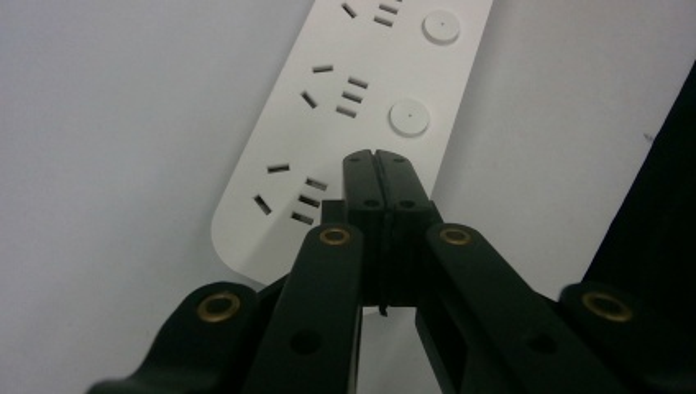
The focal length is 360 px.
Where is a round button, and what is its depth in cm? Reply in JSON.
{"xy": [440, 23], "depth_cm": 14.2}
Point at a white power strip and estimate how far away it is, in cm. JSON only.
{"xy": [368, 91], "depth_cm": 13.5}
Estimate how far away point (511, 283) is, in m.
0.063
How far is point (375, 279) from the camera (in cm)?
8.5
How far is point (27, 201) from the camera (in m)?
0.148
